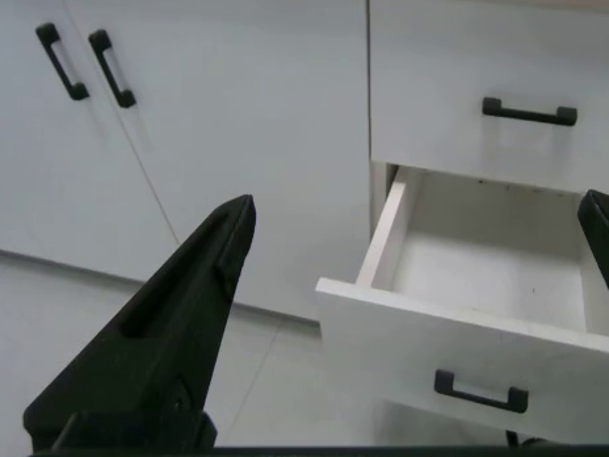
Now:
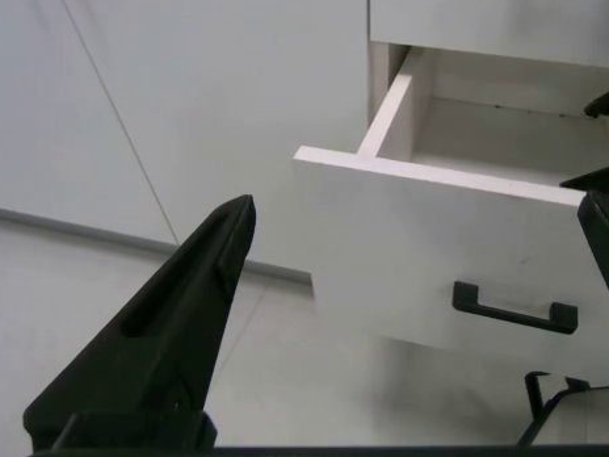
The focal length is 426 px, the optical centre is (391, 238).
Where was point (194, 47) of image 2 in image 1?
[225, 153]
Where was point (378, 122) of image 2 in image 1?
[380, 235]
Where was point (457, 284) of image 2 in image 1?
[438, 371]
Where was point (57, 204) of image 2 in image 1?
[93, 258]
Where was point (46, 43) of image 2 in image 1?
[97, 142]
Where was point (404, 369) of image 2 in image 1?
[401, 405]
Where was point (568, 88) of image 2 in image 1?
hidden
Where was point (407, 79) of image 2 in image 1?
[401, 188]
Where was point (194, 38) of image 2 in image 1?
[226, 147]
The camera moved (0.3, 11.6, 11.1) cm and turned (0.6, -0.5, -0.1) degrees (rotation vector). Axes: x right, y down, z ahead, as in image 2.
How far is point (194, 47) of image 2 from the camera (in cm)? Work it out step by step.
Same point in image 1: (225, 153)
Lens distortion: small
Without the rotation = (225, 153) rotated by (-0.6, 0.5, 0.1) degrees = (230, 158)
Parallax in y = 158 - 47 = 111 px
Pixels from centre = 158 - 238 = -80 px
Depth = (focal length * move down - pixels from centre * move ahead) / parallax = (426 * 11.6 - (-80) * 11.1) / 111 = (4941.6 - (-888)) / 111 = 5829.6 / 111 = 52.5 cm
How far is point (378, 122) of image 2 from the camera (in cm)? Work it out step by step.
Same point in image 1: (380, 235)
Lens distortion: small
Without the rotation = (380, 235) rotated by (-0.6, 0.5, 0.1) degrees = (384, 239)
Parallax in y = 239 - 122 = 117 px
Pixels from centre = 239 - 238 = 1 px
Depth = (focal length * move down - pixels from centre * move ahead) / parallax = (426 * 11.6 - 1 * 11.1) / 117 = (4941.6 - 11.1) / 117 = 4930.5 / 117 = 42.1 cm
